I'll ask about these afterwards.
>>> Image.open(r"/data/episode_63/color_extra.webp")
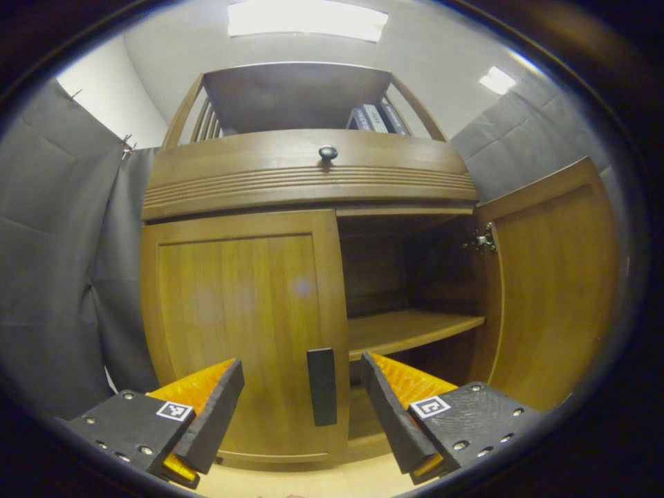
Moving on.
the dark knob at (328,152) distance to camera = 12.1 inches.
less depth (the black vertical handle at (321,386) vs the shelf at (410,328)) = The black vertical handle.
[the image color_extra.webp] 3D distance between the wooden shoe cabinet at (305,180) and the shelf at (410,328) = 14.3 inches.
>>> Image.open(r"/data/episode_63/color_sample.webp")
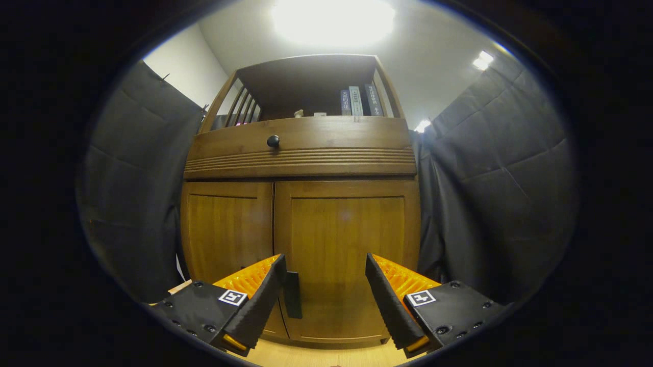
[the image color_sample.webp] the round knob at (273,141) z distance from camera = 11.9 inches.
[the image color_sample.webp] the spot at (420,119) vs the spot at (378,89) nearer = The spot at (378,89).
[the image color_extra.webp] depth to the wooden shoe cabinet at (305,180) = 11.9 inches.
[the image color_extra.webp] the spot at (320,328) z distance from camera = 11.0 inches.
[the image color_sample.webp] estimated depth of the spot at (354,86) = 20.2 inches.
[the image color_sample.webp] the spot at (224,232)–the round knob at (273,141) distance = 9.5 inches.
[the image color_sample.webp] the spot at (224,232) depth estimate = 11.3 inches.
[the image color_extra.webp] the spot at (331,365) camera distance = 10.1 inches.
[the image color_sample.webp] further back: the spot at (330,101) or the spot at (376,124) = The spot at (330,101).
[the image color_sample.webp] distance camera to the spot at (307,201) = 11.5 inches.
